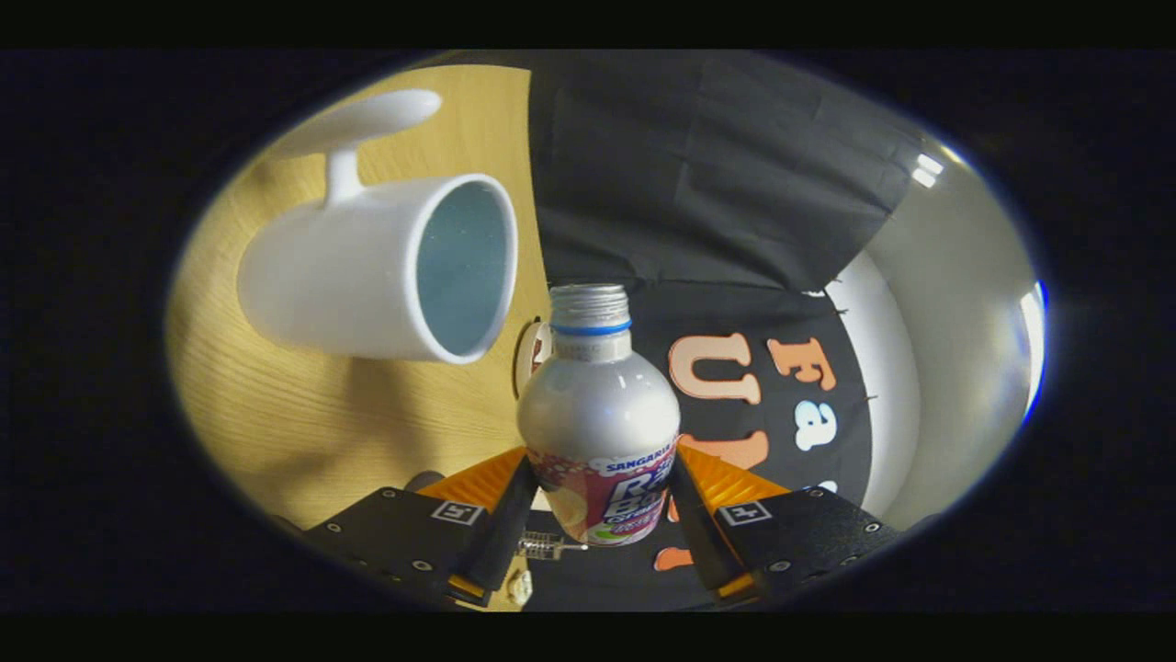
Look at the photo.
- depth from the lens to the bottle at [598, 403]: 9.5 cm
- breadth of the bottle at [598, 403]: 5.9 cm
